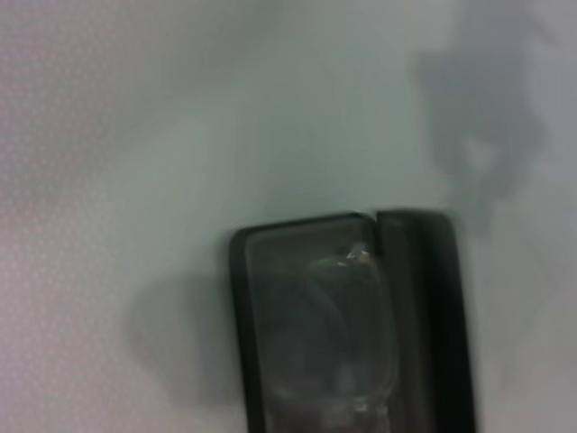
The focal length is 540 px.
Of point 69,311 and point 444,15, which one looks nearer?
point 69,311

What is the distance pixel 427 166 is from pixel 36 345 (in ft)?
0.666

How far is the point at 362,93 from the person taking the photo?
0.273 meters

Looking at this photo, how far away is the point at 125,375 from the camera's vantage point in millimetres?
211

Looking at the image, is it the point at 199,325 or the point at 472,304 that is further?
the point at 472,304

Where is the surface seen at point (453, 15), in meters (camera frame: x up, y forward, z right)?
(0.113, 0.307, 0.089)

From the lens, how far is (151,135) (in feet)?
0.721

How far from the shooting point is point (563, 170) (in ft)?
1.145

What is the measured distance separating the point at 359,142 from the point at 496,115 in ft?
0.334

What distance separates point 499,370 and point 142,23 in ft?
0.855

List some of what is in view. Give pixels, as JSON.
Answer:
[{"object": "black glasses case", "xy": [241, 326]}, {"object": "clear glasses", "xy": [320, 335]}]

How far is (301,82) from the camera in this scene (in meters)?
0.255

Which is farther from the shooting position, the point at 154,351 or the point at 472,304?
the point at 472,304

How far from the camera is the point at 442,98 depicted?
30.0 cm

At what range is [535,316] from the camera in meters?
0.333

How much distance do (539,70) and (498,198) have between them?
8.9 centimetres

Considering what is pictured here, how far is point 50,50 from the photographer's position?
20.3 centimetres

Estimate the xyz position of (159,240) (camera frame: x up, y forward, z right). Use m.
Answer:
(-0.009, 0.219, -0.054)
